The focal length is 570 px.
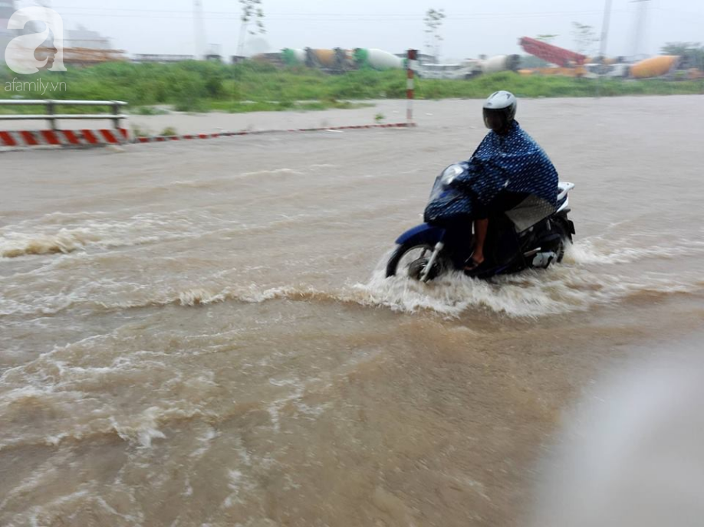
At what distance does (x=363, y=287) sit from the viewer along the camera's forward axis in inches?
183

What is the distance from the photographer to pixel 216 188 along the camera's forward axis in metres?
7.85

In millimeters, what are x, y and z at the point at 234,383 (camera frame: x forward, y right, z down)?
(3264, -679, 693)

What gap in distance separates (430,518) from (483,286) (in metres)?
2.53

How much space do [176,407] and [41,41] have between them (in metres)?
16.0

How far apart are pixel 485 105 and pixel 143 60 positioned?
3541 centimetres

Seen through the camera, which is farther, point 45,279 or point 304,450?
point 45,279

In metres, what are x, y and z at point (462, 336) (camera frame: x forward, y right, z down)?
(3.95, 0.77, 0.51)

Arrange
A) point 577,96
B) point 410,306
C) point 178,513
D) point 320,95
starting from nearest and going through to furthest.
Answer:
1. point 178,513
2. point 410,306
3. point 320,95
4. point 577,96

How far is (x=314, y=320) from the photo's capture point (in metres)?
4.14

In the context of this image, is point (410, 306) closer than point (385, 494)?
No

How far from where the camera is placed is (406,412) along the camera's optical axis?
10.0 ft

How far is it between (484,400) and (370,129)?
11.5m

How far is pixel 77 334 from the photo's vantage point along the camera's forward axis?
12.4ft

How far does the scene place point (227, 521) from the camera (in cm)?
232

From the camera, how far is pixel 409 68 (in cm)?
1370

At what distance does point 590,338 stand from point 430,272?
1.26 meters

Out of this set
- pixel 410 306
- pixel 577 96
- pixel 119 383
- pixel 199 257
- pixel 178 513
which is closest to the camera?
pixel 178 513

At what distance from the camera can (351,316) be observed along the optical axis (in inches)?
166

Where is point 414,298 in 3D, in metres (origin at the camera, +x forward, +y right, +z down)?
(4.42, 0.49, 0.27)

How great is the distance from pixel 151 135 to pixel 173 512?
424 inches

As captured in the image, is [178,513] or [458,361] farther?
[458,361]

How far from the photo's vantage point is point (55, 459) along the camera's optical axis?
2.63 m
